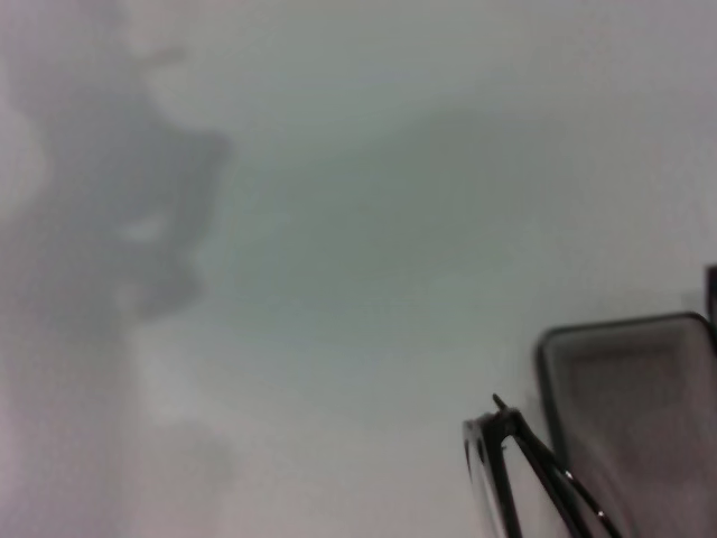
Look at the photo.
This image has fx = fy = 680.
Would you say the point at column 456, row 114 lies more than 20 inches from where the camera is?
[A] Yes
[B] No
B
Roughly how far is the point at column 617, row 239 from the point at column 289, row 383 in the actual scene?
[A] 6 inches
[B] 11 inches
A
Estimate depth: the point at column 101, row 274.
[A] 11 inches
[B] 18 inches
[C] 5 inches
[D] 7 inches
A
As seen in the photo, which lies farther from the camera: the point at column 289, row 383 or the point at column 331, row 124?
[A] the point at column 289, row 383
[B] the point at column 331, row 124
B
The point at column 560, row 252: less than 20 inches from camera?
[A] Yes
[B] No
A
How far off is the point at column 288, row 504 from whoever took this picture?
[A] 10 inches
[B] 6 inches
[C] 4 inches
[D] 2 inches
A
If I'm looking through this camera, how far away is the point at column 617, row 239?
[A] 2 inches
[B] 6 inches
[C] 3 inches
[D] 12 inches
D
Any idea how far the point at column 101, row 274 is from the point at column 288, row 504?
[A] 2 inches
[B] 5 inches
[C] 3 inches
B
